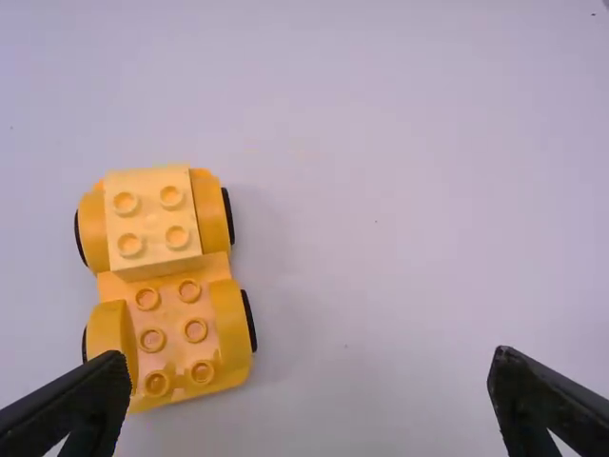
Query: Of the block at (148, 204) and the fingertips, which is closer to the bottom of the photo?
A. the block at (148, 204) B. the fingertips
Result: B. the fingertips
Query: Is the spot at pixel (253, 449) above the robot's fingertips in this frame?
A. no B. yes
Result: A. no
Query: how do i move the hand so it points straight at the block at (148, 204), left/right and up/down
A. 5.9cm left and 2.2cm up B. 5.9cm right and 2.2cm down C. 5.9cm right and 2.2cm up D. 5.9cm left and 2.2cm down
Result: A. 5.9cm left and 2.2cm up
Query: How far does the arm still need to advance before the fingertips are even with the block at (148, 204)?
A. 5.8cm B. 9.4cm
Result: A. 5.8cm
